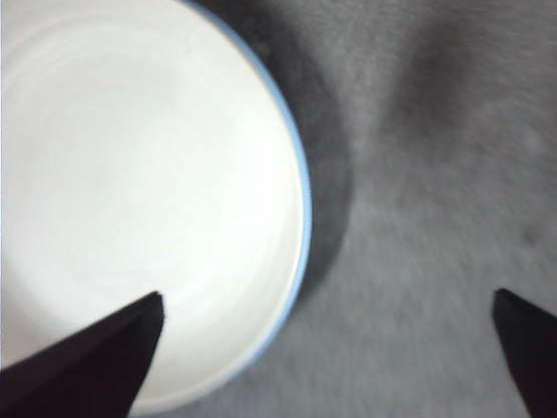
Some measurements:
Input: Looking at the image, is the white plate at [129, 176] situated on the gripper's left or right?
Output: Left, I think.
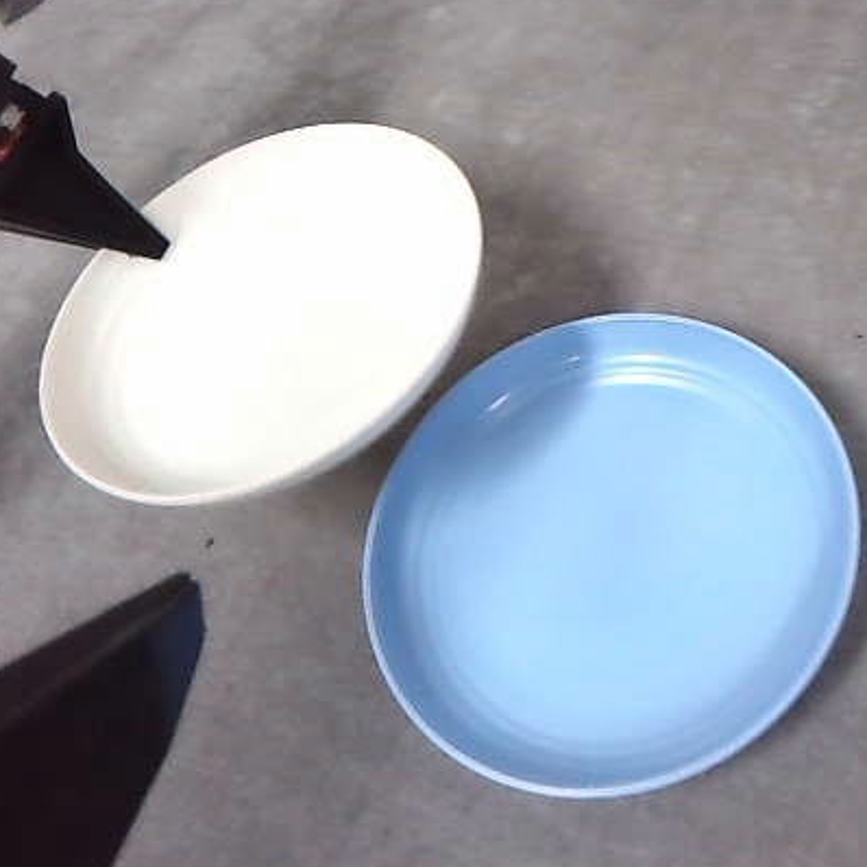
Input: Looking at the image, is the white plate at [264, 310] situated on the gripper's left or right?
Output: Left, I think.
